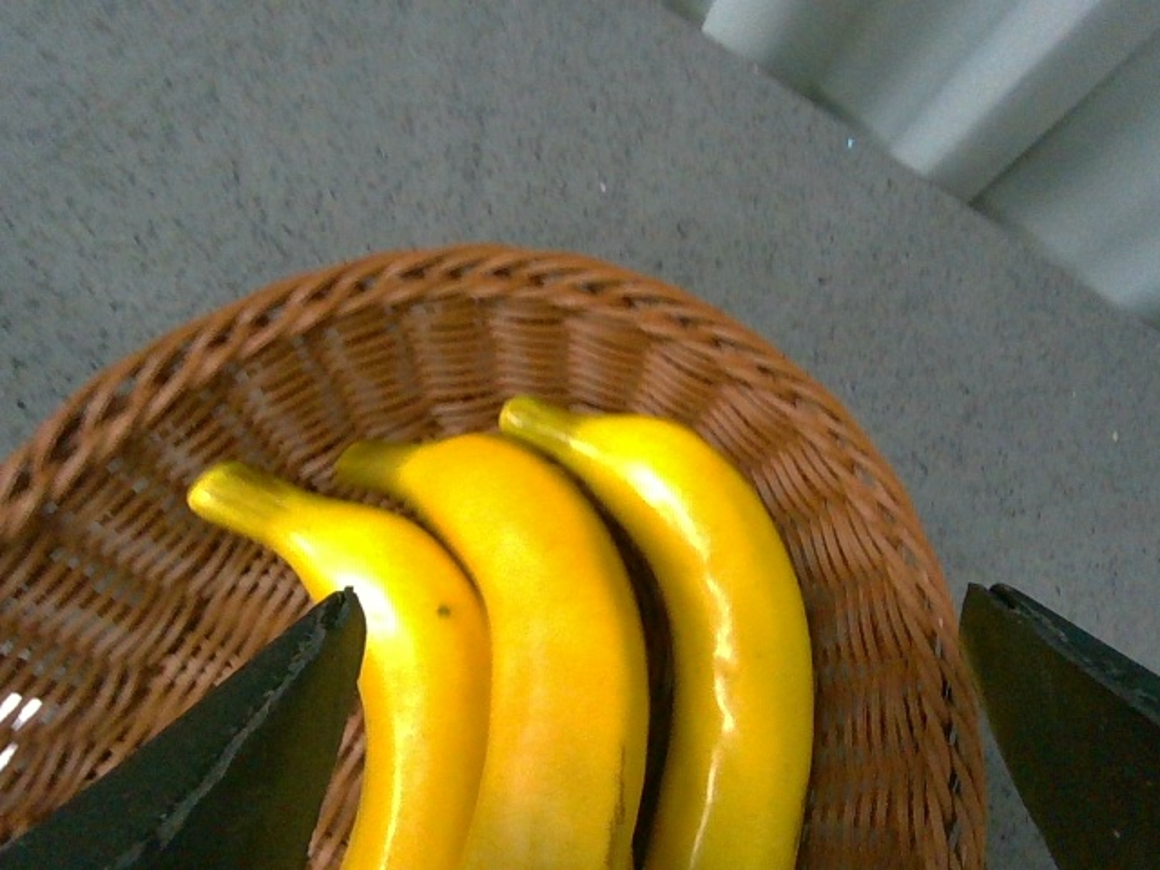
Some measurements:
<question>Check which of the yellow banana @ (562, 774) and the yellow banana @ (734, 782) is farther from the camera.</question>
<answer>The yellow banana @ (734, 782).</answer>
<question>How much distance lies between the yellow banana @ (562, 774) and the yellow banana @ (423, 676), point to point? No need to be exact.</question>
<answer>About 42 mm.</answer>
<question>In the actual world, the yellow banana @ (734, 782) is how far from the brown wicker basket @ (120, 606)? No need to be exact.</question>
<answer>About 173 mm.</answer>
